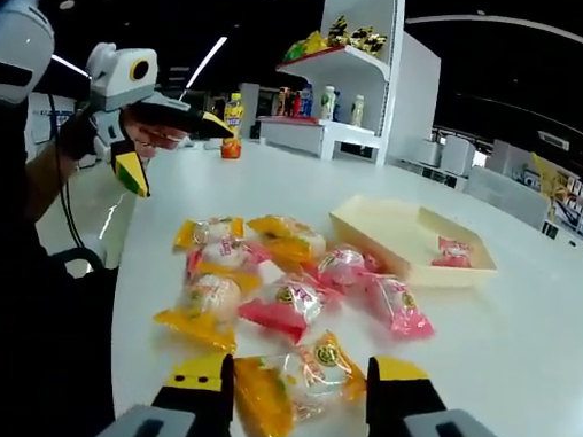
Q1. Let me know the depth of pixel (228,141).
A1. Close to 73.3 cm.

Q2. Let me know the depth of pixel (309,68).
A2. Close to 121.9 cm.

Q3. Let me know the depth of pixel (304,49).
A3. Close to 111.6 cm.

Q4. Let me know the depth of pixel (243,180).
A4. Close to 50.0 cm.

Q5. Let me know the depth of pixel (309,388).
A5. Close to 8.9 cm.

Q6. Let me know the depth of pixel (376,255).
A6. Close to 20.4 cm.

